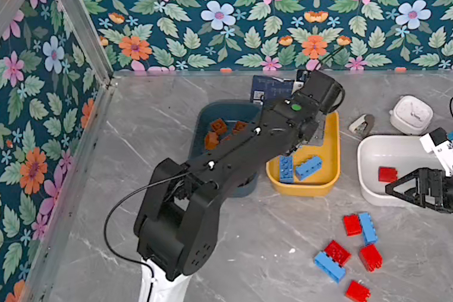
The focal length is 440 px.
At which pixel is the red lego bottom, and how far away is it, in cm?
(355, 291), 85.3 cm
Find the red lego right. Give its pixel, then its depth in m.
(368, 254), 0.881 m
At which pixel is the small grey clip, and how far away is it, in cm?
(362, 125), 108.7 cm
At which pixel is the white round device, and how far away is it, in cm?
(411, 115), 108.8 cm
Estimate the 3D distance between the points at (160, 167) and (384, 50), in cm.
81.7
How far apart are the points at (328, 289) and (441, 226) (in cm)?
28.3
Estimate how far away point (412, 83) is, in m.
1.209
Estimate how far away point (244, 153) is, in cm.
59.1
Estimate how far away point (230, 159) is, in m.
0.573
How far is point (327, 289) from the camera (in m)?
0.859
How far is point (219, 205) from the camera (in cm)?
52.5
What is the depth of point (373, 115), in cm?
110.8
